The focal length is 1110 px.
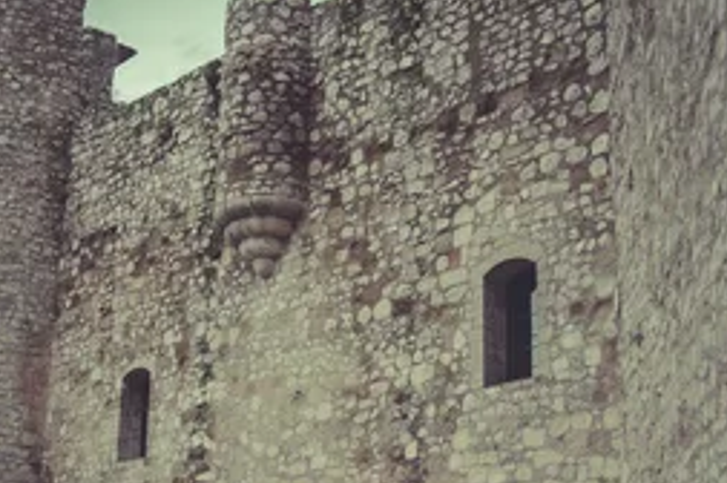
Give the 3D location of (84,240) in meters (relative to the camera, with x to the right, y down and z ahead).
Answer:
(-4.16, -0.02, 16.47)

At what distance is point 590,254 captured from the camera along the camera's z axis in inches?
407

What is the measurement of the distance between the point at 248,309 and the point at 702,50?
8.08 metres

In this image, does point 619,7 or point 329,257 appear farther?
point 329,257

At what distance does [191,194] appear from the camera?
594 inches

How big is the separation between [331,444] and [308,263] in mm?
2222

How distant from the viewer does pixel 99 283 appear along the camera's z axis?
16.0 metres

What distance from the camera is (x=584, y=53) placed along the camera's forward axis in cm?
1098

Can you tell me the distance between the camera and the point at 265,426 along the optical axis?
12.9 metres

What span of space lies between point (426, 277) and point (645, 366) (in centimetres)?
369

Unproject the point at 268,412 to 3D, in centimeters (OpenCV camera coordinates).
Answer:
(-112, 201, 1293)

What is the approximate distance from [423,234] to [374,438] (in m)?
2.23

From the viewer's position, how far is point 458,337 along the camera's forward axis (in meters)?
11.3

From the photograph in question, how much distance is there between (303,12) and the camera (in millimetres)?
14019

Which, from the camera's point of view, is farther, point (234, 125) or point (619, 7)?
point (234, 125)

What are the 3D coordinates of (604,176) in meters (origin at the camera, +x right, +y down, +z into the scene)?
(2.20, -0.57, 10.48)

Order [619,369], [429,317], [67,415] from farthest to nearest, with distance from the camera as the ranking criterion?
[67,415] → [429,317] → [619,369]

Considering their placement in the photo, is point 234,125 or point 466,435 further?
point 234,125

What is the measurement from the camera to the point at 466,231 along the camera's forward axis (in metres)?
11.5

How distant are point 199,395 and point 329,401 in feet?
7.63

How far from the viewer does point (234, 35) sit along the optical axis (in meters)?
13.9

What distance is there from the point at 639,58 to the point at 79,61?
11.2 meters

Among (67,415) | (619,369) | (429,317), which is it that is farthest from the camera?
(67,415)
